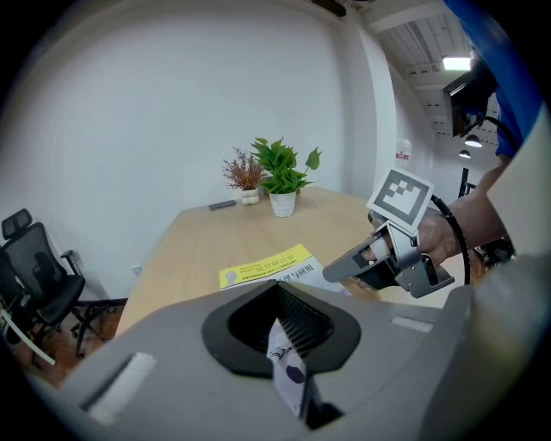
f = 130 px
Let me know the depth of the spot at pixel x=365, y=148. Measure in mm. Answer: 990 mm
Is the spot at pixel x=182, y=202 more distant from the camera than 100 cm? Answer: no
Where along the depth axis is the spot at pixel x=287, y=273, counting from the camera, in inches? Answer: 9.0 in
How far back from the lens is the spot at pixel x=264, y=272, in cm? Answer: 23.8 cm
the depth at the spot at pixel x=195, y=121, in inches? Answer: 22.9 in
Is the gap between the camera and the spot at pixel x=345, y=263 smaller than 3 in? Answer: no
